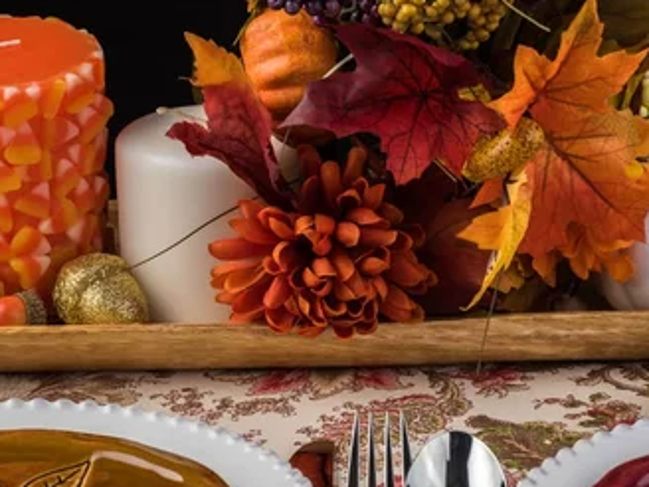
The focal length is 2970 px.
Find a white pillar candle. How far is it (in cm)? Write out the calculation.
Position in the image: (173, 214)
Edge pixels: (159, 113), (188, 321)
Size in the image = sqrt((188 - 159)^2 + (321 - 113)^2) = 210 px
Real size: about 10.2 cm
Depth = focal length * real size / size in the image = 2970 * 10.2 / 210 = 144.3 cm
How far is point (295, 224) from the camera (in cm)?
138.5
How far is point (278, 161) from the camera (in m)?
1.43
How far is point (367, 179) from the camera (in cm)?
143.0
